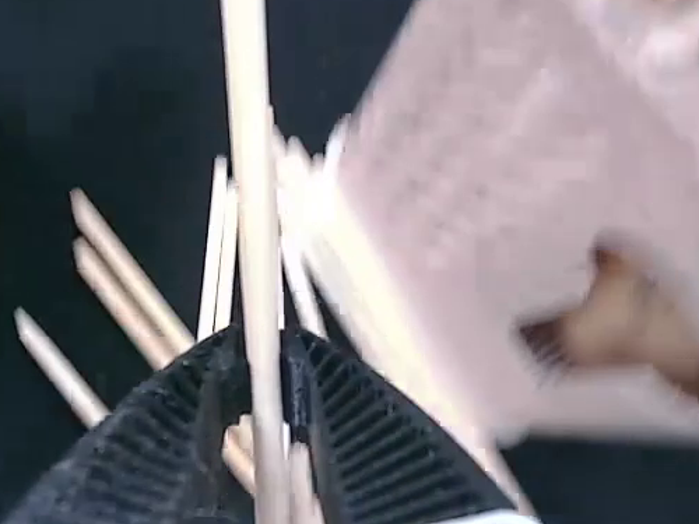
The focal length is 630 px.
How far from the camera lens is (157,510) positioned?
0.277 ft

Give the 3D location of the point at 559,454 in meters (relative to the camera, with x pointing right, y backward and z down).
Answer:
(0.086, -0.269, 0.080)

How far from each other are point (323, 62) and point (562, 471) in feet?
0.661

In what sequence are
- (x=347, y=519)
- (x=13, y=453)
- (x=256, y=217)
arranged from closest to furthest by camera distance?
(x=347, y=519), (x=256, y=217), (x=13, y=453)

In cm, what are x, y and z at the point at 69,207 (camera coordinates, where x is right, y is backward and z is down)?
(-10.8, -24.0, -2.1)

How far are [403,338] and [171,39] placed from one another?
0.523 feet

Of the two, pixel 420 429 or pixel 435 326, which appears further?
pixel 435 326

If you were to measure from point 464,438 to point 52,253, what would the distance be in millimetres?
177

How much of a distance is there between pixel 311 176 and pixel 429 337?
84mm

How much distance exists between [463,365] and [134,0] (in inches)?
8.09

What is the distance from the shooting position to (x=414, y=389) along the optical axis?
25.9 cm

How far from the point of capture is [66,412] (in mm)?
224

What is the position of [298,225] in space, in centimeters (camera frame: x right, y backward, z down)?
(-2.1, -26.3, -1.5)

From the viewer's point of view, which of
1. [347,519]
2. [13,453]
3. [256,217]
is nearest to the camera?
[347,519]

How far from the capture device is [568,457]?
10.62 inches

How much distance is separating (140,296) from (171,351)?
24mm

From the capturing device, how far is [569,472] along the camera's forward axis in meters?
0.268

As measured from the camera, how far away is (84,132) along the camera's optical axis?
0.811 feet

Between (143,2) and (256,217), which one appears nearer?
(256,217)

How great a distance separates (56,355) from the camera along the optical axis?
0.228m

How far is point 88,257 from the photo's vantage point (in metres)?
0.237

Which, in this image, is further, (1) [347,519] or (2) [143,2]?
(2) [143,2]

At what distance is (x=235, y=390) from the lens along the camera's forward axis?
0.120 metres
